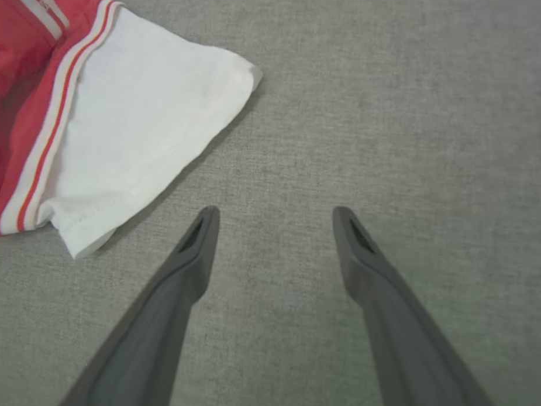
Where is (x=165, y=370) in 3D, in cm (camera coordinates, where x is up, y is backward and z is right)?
(-3.6, -6.1, -2.3)

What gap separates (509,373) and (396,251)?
0.064 meters

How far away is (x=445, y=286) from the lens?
12.0 centimetres

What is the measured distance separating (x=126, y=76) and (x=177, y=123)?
0.165ft

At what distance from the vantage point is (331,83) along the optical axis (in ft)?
0.484

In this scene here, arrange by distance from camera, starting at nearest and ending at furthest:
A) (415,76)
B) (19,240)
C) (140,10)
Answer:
(415,76) < (19,240) < (140,10)

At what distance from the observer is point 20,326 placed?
15.2 cm

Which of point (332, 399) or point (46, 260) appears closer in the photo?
point (332, 399)

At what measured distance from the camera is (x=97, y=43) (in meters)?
0.176

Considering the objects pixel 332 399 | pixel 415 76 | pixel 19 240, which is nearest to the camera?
pixel 332 399

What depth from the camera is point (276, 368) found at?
12.5cm

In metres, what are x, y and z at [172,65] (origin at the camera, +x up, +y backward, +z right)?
(0.080, -0.163, -0.057)

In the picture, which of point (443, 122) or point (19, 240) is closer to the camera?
point (443, 122)

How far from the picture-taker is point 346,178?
0.443 feet

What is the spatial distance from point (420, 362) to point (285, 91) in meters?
0.132

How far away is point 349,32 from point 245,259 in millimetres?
135

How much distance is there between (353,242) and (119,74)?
0.167 meters

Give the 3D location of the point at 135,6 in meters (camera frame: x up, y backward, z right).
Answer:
(0.135, -0.190, -0.093)

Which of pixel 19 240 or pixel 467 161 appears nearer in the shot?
pixel 467 161

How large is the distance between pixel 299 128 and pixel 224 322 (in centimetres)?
10.0

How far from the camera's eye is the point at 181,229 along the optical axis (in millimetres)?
144

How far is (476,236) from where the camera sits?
0.399 feet

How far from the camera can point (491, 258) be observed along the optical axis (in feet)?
0.390
